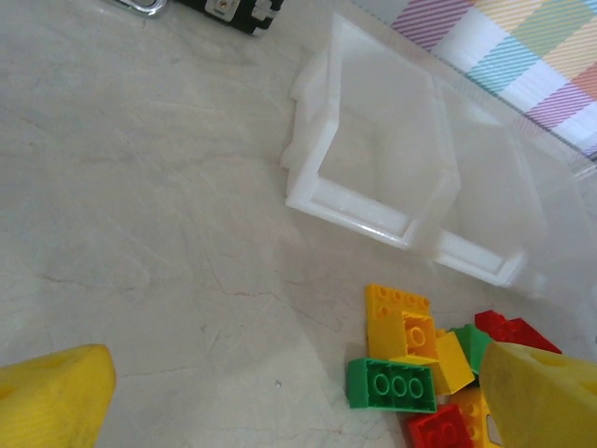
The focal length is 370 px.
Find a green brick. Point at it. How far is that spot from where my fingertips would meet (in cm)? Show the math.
Where the fingertips would meet: at (296, 364), depth ≈ 9.3 cm
Green brick: at (380, 385), depth ≈ 25.4 cm
Ahead = object depth − fingertip depth = 25.4 − 9.3 = 16.1 cm
Right of the fingertips ≈ 6.0 cm
Down from the fingertips ≈ 7.6 cm
Straight-line distance = √(ahead² + right² + down²) = √(16.1² + 6.0² + 7.6²) = 18.8 cm
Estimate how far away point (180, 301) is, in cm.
22.8
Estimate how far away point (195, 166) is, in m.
0.28
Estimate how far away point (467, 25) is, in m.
0.58
